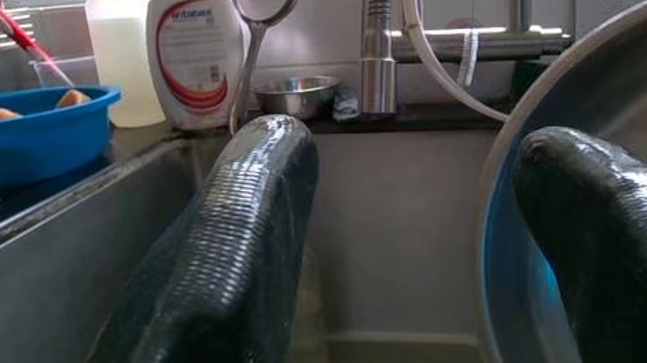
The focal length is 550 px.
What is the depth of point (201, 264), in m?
0.06
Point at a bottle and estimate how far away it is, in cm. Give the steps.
Location: (195, 32)
Endpoints: (147, 26), (246, 35)
Size in the image = sqrt((246 - 147)**2 + (35 - 26)**2) = 99 px
Actual size ~ 9.4 cm
Depth = focal length * actual size / size in the image = 550 * 9.4 / 99 = 52.2 cm
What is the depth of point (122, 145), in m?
0.51
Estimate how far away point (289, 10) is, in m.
0.54
